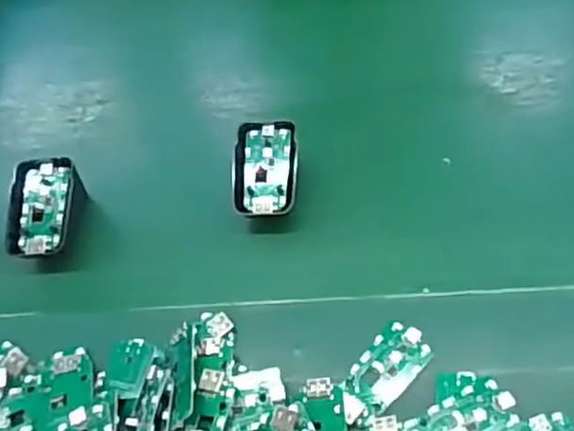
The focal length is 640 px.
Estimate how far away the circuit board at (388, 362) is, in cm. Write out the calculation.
Opposite edges: (420, 330), (358, 401)
Physical span ≈ 5.4 cm
Span in the image = √((420 - 358)² + (401 - 330)²) = 94 px
Distance from the camera = focal length × physical span / span in the image = 640 × 5.4 / 94 = 36.8 cm
